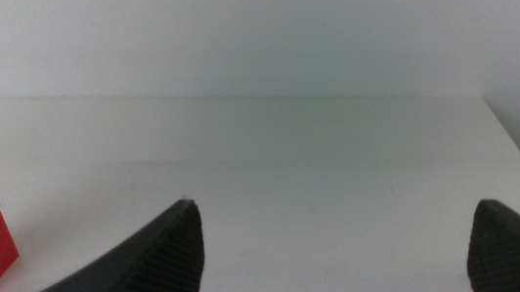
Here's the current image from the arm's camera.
three-part fingertip move to the red cube near (7, 240): Left: 25.9 centimetres, down: 15.2 centimetres and forward: 20.4 centimetres.
